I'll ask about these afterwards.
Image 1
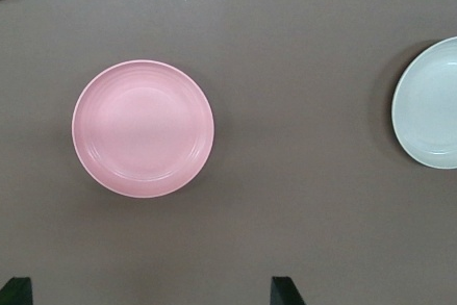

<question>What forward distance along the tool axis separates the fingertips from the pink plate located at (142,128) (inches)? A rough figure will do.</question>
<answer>~17 in</answer>
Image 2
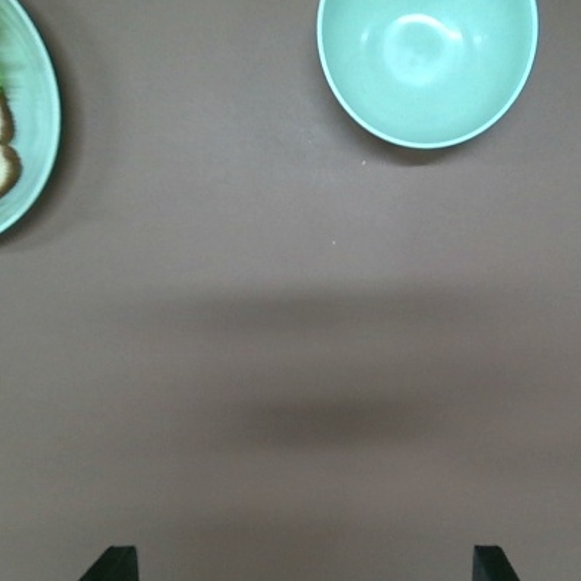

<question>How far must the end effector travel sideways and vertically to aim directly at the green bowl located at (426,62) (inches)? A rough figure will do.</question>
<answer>3 in right, 9 in up</answer>
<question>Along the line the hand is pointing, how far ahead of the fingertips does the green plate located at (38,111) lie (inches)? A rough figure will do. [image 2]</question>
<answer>~10 in</answer>
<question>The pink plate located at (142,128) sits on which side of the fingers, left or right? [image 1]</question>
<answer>left</answer>
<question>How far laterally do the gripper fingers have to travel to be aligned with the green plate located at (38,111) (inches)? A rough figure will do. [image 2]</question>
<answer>8 in left</answer>
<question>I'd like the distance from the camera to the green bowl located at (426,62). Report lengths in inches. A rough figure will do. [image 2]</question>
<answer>~15 in</answer>
